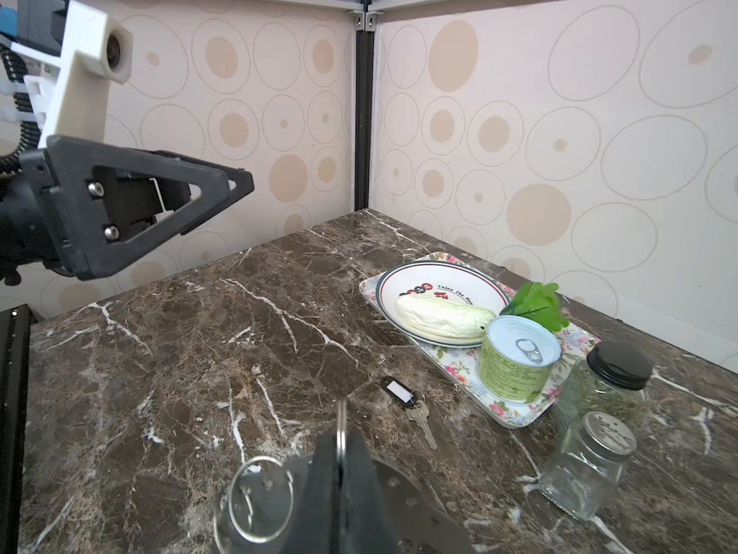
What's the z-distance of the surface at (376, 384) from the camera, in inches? Roughly 15.2 in.
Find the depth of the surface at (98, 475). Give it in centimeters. 27.8 cm from the camera.
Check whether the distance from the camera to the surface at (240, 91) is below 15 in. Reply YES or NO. NO
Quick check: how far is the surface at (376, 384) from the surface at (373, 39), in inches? Around 27.5 in.
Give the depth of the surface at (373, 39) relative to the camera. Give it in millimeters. Maybe 696 mm.
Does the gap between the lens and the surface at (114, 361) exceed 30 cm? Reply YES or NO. YES
